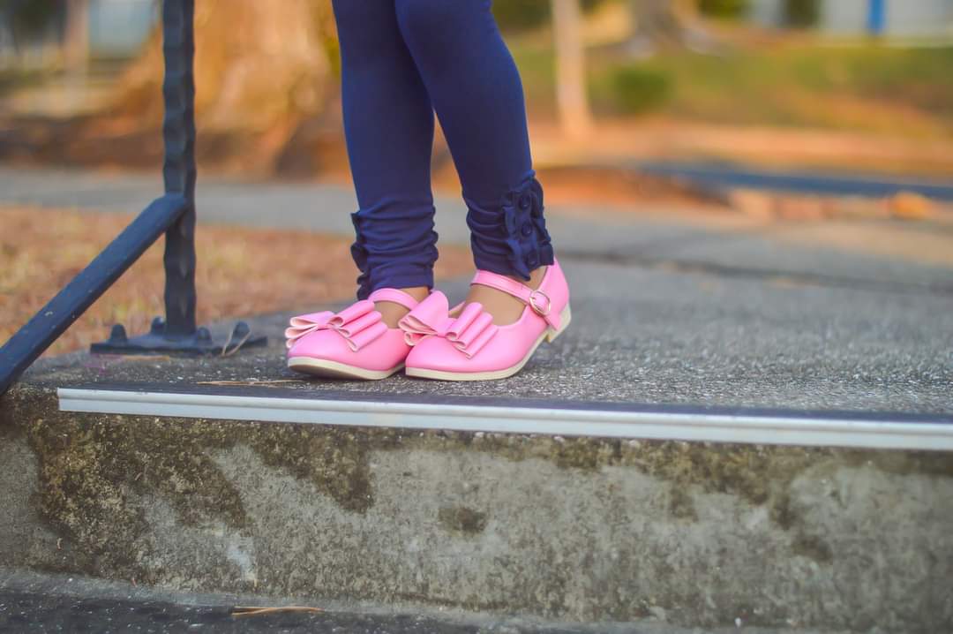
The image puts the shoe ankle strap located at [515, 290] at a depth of 1.32 meters.
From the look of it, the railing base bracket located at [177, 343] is 1.44 meters from the camera.
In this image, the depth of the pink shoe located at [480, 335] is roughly 1.29 meters.
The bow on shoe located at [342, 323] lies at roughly 1.28 meters from the camera.
